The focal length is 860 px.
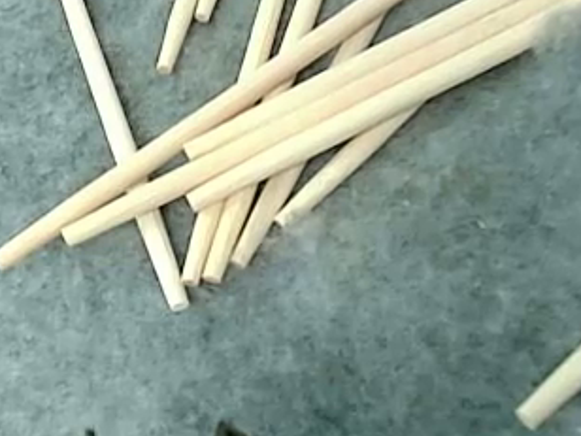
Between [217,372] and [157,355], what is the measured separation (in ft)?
0.039

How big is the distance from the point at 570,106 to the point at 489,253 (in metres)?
0.033

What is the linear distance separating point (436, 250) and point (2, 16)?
0.112 metres

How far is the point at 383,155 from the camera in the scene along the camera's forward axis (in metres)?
0.160

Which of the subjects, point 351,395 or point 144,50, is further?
point 144,50

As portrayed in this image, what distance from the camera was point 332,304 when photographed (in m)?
0.149

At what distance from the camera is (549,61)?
165 mm

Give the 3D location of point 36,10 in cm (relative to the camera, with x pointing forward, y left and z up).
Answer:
(19.2, 5.7, 4.7)

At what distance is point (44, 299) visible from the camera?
16.0 cm

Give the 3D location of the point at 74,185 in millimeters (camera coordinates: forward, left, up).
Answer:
(170, 43, 7)

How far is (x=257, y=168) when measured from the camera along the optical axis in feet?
0.514

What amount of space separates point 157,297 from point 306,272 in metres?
0.028

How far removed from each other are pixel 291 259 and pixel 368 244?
1.4 centimetres

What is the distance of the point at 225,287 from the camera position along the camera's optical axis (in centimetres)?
15.4

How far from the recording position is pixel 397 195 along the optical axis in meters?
0.156

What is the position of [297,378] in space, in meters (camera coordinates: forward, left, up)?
(0.145, -0.001, -0.027)

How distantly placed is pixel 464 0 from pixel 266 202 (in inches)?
2.17

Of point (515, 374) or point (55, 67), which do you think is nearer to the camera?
point (515, 374)

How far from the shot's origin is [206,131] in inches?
6.52

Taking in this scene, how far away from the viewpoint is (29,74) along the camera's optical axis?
0.606ft
